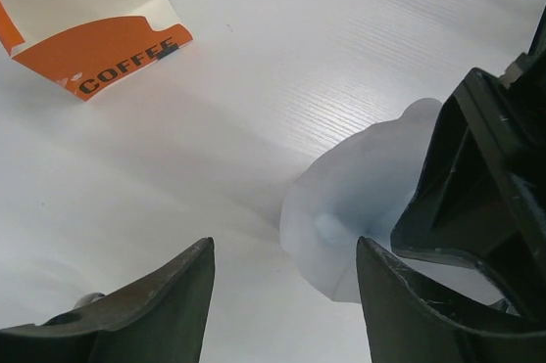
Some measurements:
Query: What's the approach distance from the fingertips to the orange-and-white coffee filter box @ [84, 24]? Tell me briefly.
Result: The orange-and-white coffee filter box is 18.7cm ahead.
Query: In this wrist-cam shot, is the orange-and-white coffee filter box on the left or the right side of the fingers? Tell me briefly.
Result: Left!
